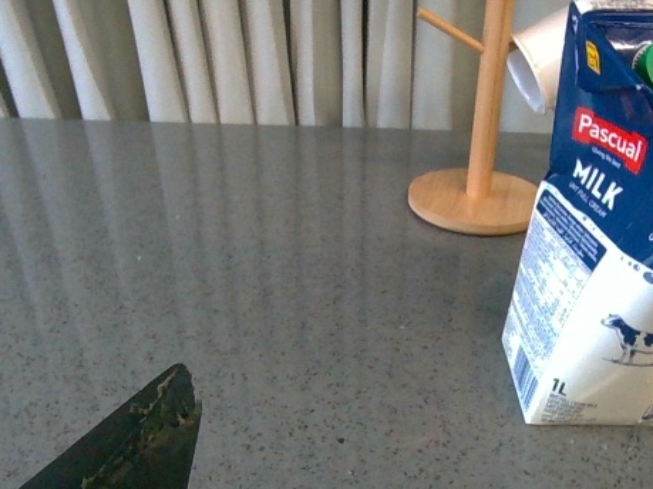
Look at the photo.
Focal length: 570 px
i need the depth for point 511,13 43.1 cm
More than 30 cm between the camera and point 370,41? (yes/no) Yes
Can you tell how far point 123,70 is from the camera? 74.2 cm
